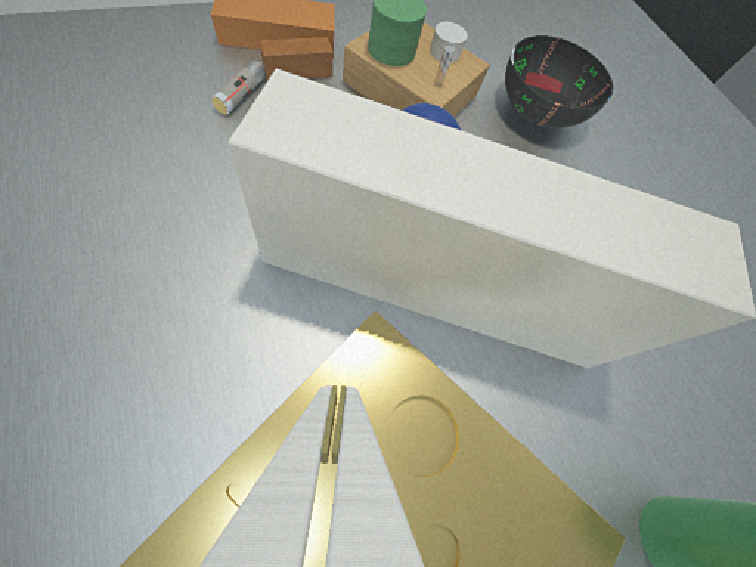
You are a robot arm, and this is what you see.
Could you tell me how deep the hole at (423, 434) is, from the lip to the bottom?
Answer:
5 mm.
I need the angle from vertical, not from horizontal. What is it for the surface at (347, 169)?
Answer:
90 degrees.
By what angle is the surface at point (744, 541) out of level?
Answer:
89 degrees.
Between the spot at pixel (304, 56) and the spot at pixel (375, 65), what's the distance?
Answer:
58 mm.
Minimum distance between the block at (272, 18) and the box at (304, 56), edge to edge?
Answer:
8 mm.
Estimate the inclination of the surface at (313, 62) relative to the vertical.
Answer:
0 degrees.
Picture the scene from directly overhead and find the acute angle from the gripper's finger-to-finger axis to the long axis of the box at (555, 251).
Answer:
15 degrees.
